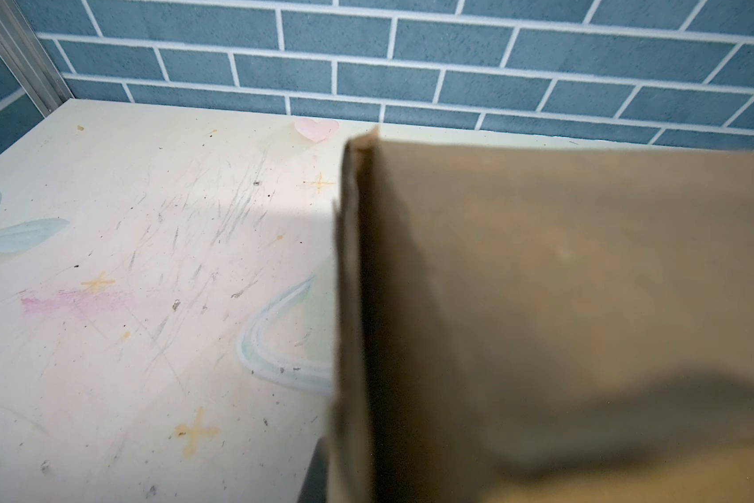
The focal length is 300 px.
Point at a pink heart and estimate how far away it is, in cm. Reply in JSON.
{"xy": [313, 131], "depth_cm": 34.9}
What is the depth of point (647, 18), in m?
0.294
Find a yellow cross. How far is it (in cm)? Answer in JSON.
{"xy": [193, 431], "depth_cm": 17.0}
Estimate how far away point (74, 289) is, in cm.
22.3
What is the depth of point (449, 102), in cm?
37.5
